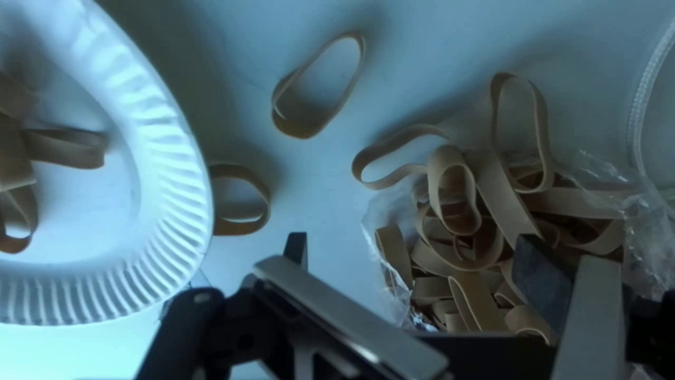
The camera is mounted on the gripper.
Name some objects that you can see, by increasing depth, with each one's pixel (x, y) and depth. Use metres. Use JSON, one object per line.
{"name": "tan rubber band", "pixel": [298, 129], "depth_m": 0.181}
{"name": "white paper plate", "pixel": [651, 136], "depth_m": 0.199}
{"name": "tan rubber band", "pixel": [222, 227], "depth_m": 0.214}
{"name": "tan rubber band", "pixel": [432, 287], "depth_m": 0.221}
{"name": "tan rubber band", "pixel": [389, 240], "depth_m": 0.222}
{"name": "white paper plate", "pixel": [120, 238], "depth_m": 0.222}

